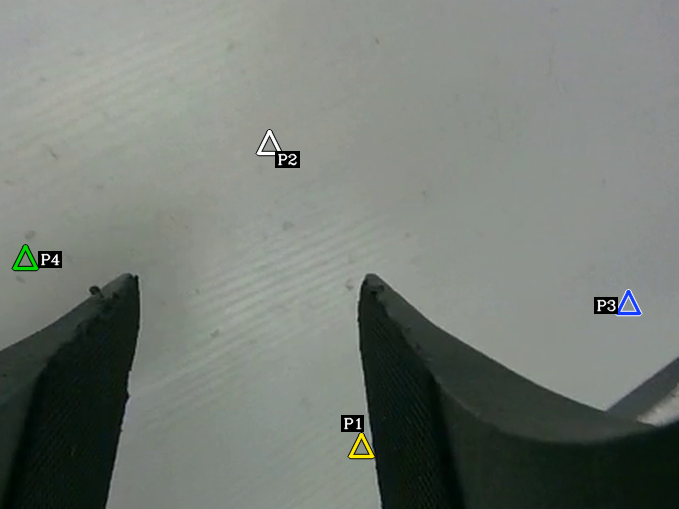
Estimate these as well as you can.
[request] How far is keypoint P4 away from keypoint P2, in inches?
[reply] roughly 3.9 inches
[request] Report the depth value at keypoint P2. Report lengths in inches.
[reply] roughly 9.8 inches
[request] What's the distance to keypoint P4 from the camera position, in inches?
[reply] roughly 8.5 inches
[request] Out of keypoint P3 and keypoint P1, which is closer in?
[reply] keypoint P1
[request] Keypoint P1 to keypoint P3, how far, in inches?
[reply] roughly 5.9 inches
